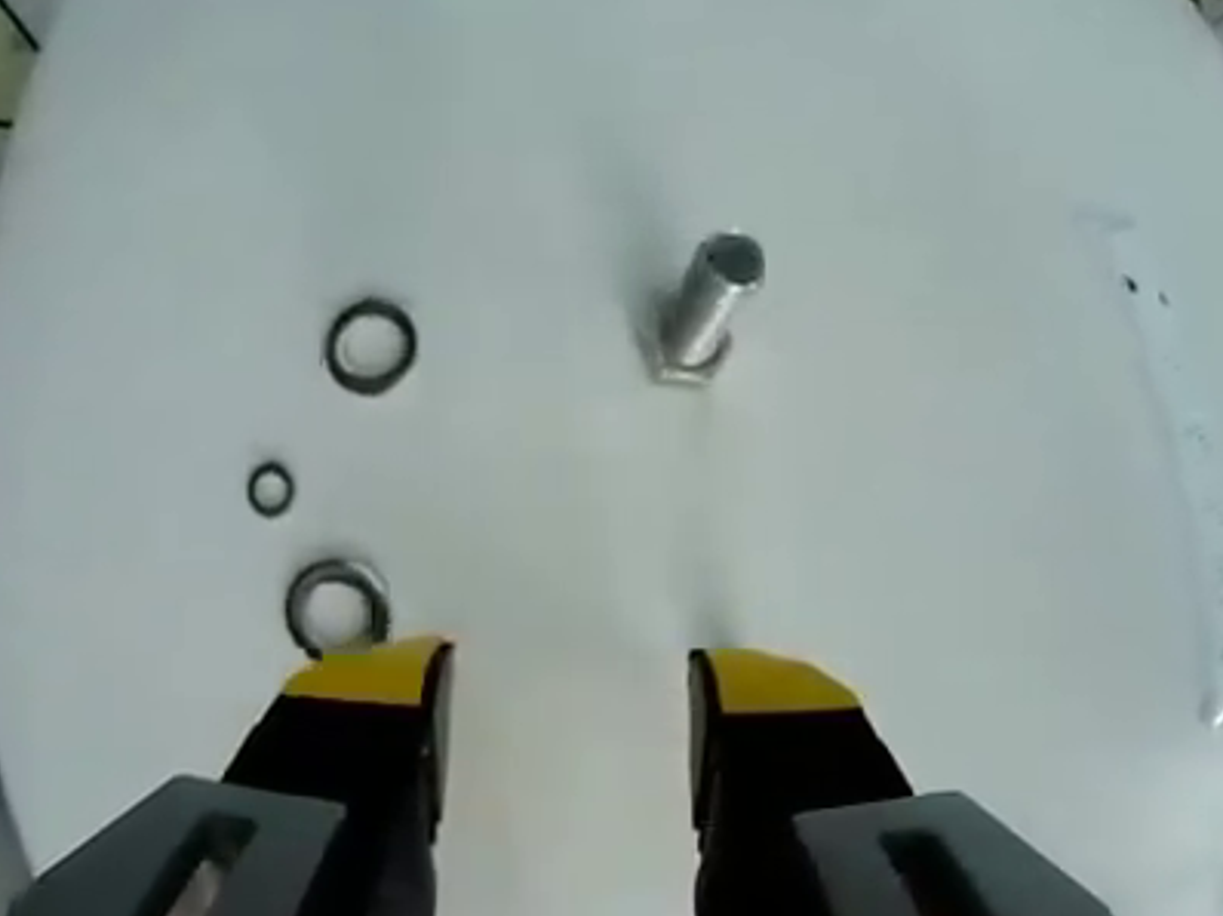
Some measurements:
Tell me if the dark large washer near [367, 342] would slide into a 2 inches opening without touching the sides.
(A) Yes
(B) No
A
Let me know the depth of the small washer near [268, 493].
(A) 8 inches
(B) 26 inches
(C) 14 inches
A
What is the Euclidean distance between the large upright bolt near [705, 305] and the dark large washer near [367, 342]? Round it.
4 inches
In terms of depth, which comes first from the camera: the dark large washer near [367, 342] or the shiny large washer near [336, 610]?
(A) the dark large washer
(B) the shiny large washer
B
